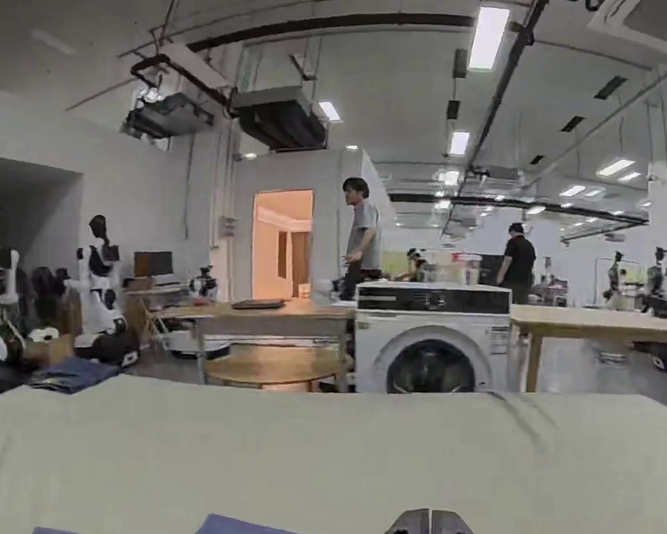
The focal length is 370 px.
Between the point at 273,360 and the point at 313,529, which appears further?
the point at 273,360

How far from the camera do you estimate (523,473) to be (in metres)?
0.45

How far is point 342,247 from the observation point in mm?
6450

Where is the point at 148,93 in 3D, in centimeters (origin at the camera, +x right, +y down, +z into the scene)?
(-293.6, -273.4, 508.3)

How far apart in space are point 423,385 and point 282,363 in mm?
802

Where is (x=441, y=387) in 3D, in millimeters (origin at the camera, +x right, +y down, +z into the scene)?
(417, 469, 1352)

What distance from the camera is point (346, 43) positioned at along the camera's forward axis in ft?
20.50

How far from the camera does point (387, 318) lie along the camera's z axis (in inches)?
52.69

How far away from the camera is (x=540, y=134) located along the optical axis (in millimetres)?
8018

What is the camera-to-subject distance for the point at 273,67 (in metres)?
6.95

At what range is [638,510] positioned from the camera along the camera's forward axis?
0.970 feet

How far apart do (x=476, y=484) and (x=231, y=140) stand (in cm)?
701.8

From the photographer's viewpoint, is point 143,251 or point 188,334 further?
point 143,251

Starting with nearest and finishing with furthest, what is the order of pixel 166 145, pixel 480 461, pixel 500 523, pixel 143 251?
pixel 500 523, pixel 480 461, pixel 143 251, pixel 166 145

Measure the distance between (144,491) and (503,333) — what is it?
1.22m

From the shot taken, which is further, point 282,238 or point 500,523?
point 282,238

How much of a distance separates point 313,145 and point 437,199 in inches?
121.71

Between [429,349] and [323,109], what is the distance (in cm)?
825.5

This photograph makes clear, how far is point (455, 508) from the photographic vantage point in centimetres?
39.3

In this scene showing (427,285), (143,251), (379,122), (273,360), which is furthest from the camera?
(379,122)

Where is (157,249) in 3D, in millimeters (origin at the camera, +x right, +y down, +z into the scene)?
(-2855, -387, 5744)

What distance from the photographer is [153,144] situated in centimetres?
601.9

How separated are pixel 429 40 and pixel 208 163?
4331 millimetres
